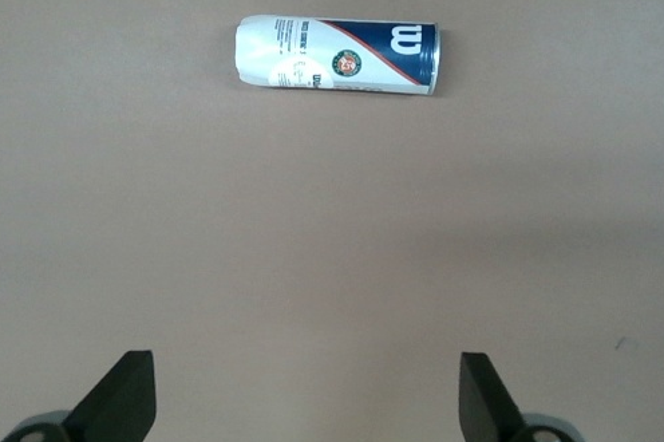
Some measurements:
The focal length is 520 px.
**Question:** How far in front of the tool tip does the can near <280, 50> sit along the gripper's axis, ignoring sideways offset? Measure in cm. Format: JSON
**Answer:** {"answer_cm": 38.1}

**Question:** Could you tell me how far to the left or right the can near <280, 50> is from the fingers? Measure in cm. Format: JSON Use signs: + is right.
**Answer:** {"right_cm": -5.1}

